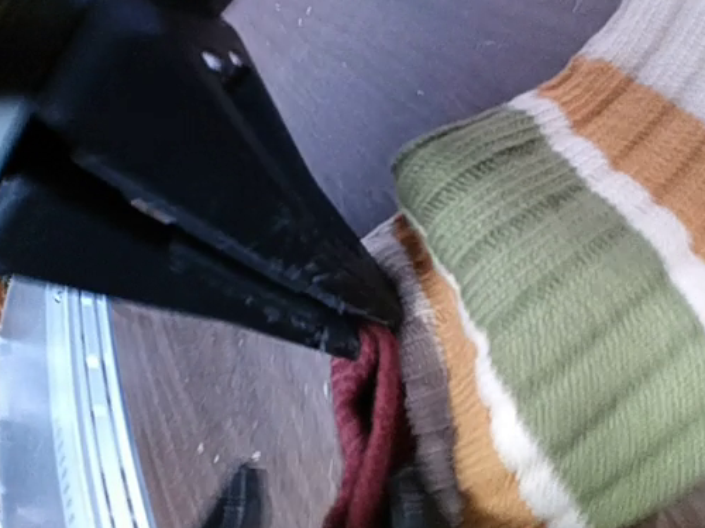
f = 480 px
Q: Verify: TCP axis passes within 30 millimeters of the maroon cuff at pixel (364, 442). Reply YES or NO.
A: YES
